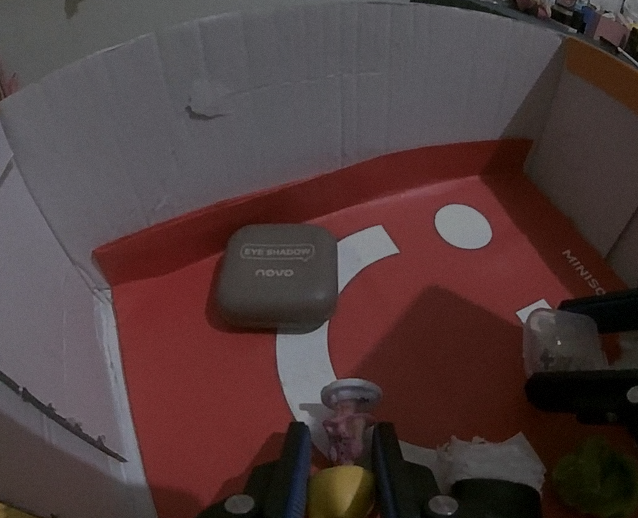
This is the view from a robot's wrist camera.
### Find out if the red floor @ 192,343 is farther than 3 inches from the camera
Yes.

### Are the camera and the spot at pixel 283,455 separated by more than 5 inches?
No.

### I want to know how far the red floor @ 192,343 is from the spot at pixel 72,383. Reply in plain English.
Straight-line distance, the red floor @ 192,343 to the spot at pixel 72,383: 2.1 inches.

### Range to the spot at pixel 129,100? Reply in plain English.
The z-distance from the camera to the spot at pixel 129,100 is 4.5 inches.

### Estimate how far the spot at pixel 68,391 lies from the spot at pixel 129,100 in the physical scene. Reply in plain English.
The actual distance between the spot at pixel 129,100 and the spot at pixel 68,391 is close to 3.9 inches.

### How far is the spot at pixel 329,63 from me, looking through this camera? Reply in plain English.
The distance from the camera to the spot at pixel 329,63 is 5.4 inches.

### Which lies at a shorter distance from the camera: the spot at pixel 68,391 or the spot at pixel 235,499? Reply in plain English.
Of the spot at pixel 235,499 and the spot at pixel 68,391, the one nearer the lens is the spot at pixel 235,499.

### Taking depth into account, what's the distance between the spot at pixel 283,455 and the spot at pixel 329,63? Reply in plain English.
A straight line from the spot at pixel 283,455 to the spot at pixel 329,63 would be 5.5 inches long.

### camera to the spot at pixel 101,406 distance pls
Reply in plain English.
The depth of the spot at pixel 101,406 is 4.4 inches.

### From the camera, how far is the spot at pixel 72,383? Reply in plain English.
The depth of the spot at pixel 72,383 is 3.8 inches.

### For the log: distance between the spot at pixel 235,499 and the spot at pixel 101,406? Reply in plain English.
The spot at pixel 101,406 lies at a distance from the spot at pixel 235,499 of about 2.9 inches.

